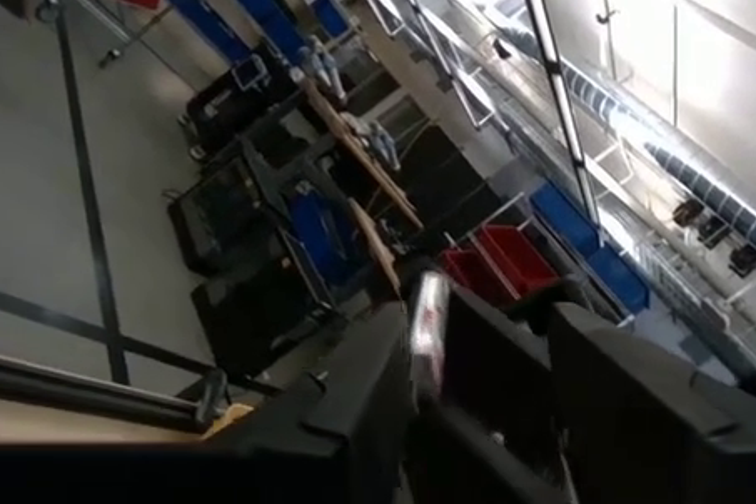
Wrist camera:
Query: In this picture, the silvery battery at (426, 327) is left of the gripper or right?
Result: left
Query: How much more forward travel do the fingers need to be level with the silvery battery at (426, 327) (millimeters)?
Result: 15
